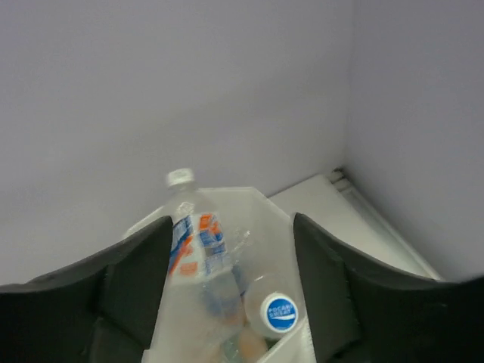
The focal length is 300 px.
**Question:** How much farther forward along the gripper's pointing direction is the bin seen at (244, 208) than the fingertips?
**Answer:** ~13.5 centimeters

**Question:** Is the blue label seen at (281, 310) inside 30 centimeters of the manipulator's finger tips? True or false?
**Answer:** true

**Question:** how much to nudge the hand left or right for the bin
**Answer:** 0.7 centimeters right

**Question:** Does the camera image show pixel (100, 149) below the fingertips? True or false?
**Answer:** false

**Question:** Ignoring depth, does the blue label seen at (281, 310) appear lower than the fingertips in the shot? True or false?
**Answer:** true

